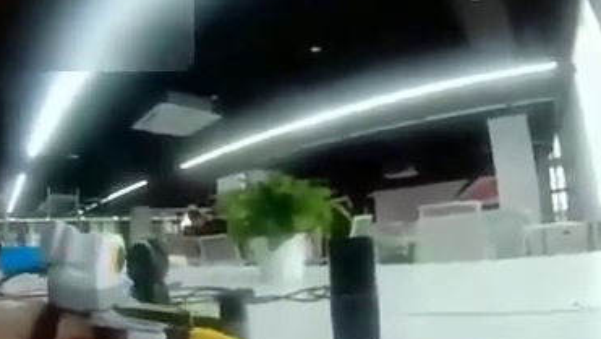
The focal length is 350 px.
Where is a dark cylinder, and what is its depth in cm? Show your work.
Pixel: (353, 257)
Endpoints: (333, 329), (380, 326)
Span in pixels = √((380 - 333)² + (329 - 326)²) = 47 px
True span ≈ 3.0 cm
Depth = focal length · true span / span in pixels = 350 · 3.0 / 47 = 22.3 cm
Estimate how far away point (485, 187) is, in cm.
480.9
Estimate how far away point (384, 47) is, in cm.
317.7
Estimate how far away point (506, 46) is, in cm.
297.7
